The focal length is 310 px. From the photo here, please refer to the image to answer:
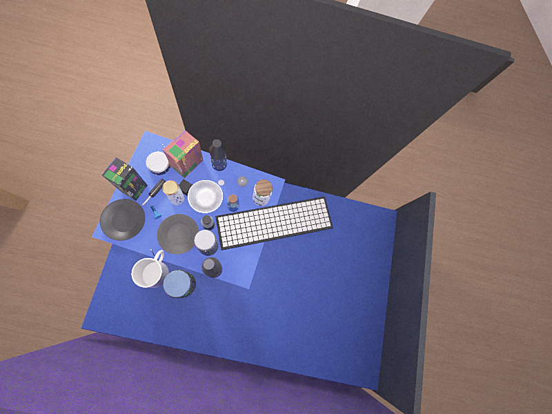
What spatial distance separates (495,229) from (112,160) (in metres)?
2.772

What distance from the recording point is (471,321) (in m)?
2.098

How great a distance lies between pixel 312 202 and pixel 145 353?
2.582 ft

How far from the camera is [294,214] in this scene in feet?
3.910

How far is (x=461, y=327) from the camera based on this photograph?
2.079 m

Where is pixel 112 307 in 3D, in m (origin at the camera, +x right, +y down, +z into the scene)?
(-0.551, 0.337, 1.044)

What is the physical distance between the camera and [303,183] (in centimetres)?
205.7

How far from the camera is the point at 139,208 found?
3.689 ft

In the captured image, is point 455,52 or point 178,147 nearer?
point 455,52

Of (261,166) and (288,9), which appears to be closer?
(288,9)

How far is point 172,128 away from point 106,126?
438mm

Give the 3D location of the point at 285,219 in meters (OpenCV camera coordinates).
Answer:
(0.036, 0.049, 1.185)

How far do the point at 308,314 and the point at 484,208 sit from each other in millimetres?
1929

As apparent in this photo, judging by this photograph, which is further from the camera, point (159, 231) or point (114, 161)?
point (159, 231)

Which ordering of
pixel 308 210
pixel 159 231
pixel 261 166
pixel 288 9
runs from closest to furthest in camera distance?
pixel 288 9 → pixel 159 231 → pixel 308 210 → pixel 261 166

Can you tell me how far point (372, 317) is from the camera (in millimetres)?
1146

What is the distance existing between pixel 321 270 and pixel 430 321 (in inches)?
52.96

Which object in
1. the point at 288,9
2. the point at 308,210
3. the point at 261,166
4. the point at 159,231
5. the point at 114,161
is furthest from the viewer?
the point at 261,166

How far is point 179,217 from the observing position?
113.4 cm

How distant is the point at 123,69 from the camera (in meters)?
2.255

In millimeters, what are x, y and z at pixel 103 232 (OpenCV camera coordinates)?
(-603, 88, 1084)

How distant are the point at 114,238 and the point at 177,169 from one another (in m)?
0.324

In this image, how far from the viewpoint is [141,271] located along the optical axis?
3.497 ft
